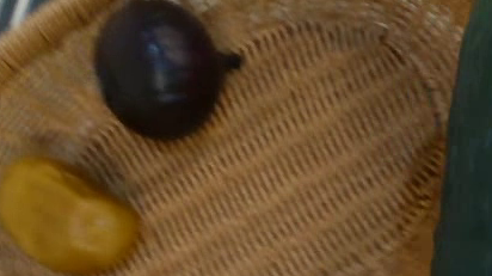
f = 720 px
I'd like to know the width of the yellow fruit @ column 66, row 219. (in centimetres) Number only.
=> 5.5
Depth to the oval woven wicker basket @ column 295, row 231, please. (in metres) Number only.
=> 0.438
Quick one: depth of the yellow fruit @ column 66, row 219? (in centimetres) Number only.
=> 42.0
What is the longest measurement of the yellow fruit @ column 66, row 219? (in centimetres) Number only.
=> 8.6
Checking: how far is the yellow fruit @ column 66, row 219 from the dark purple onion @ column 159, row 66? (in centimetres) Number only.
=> 10.5
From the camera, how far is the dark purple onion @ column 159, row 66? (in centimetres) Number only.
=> 39.9
